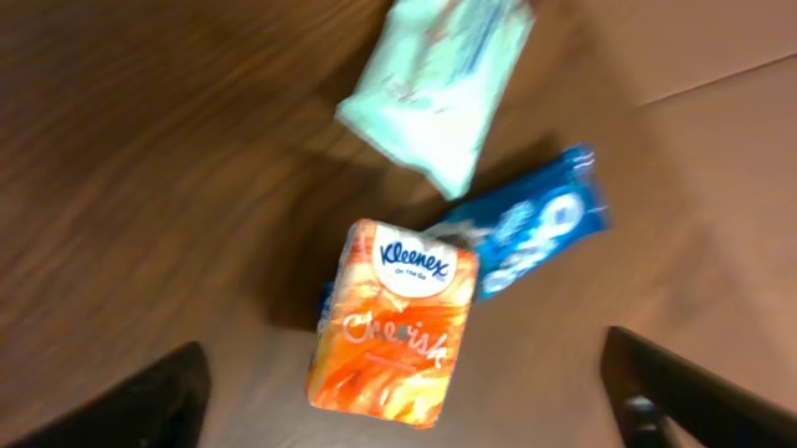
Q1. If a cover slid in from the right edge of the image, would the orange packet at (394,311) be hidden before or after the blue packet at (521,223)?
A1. After

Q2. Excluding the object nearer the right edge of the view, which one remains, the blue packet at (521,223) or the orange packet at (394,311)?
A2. The orange packet

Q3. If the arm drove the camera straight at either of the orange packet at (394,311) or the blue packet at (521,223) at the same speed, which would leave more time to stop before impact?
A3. The blue packet

